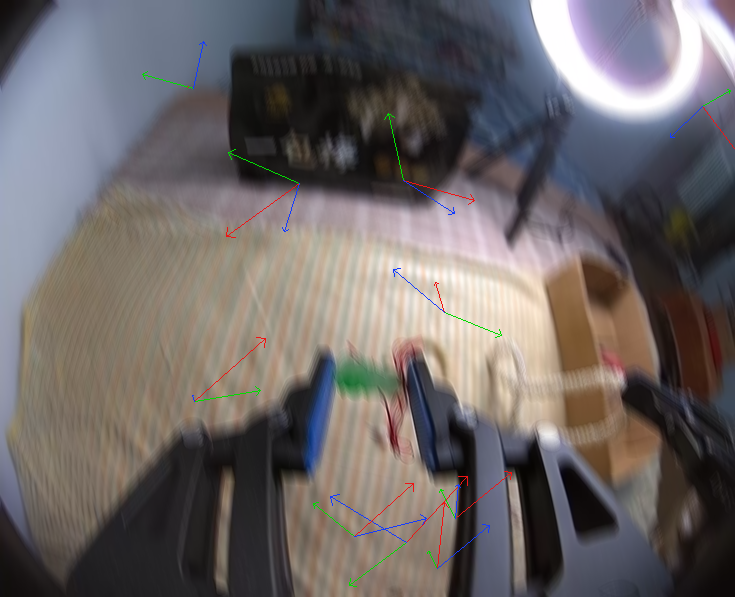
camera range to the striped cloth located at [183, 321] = 188 mm
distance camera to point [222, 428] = 163 mm
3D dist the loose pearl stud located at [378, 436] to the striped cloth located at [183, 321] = 174 mm
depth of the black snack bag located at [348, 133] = 240 mm
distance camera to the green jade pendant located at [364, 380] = 116 mm
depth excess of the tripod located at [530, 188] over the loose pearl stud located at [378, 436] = 104 mm
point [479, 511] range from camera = 43 mm
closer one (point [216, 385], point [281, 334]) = Point [216, 385]
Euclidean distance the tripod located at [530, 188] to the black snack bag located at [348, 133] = 229 mm
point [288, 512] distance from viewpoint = 148 mm
